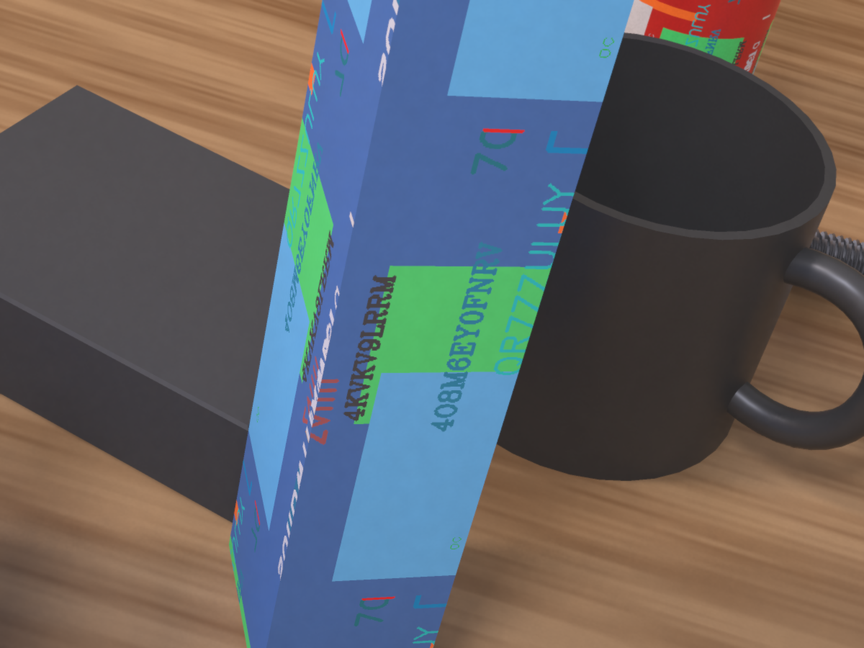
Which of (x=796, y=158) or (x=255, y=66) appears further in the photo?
(x=255, y=66)

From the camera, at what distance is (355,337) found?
0.286 m

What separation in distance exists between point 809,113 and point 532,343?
23.6 cm

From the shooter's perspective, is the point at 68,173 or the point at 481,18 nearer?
the point at 481,18

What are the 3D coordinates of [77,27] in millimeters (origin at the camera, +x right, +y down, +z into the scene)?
(-119, -99, 541)

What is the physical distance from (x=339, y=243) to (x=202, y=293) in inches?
5.08

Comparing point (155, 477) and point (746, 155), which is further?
point (746, 155)

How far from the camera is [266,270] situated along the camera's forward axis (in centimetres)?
41.2

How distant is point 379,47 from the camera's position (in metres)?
0.253

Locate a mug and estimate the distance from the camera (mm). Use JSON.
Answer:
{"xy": [675, 299], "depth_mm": 386}

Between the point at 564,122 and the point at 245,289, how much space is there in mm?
158

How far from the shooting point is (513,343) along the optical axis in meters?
0.296

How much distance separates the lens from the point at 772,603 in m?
0.403

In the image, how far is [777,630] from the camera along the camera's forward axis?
0.397 metres

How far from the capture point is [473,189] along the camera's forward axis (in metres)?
0.269

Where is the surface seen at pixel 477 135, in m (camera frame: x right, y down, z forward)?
(0.007, -0.030, 0.262)

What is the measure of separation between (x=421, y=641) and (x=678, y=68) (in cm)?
18.2

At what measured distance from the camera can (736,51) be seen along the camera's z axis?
1.715 feet
